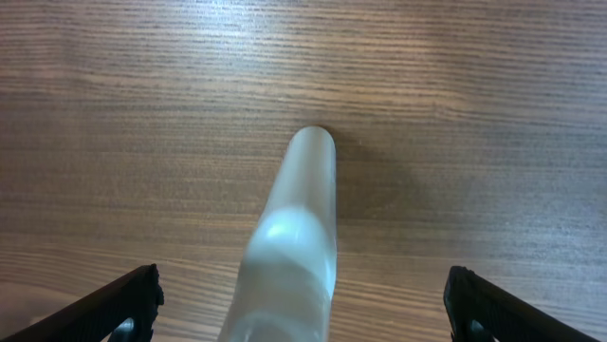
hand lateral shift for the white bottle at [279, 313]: Left by 5 mm
